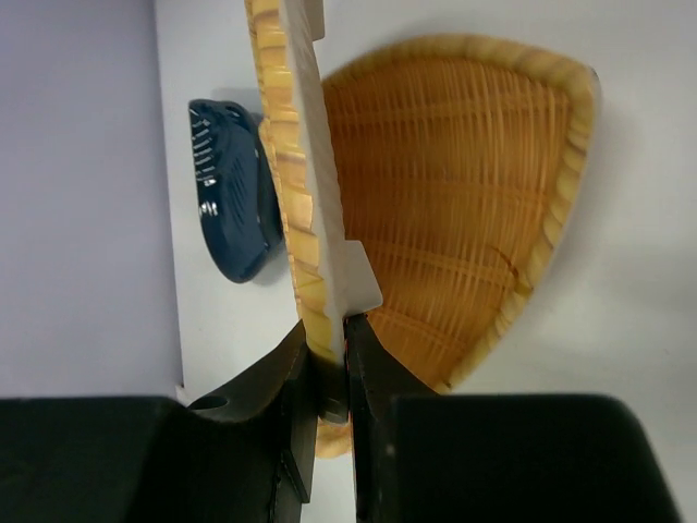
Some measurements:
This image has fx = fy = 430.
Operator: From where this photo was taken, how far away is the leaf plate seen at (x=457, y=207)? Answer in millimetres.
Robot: 215 mm.
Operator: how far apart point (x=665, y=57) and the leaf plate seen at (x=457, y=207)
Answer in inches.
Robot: Somewhere around 3.8 in.
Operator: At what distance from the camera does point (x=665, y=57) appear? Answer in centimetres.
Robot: It's roughly 14.9 cm from the lens.
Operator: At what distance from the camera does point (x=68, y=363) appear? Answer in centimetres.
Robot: I'd say 62.0 cm.
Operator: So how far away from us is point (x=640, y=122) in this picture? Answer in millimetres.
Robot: 157 mm.
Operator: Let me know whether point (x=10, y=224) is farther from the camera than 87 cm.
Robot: No.
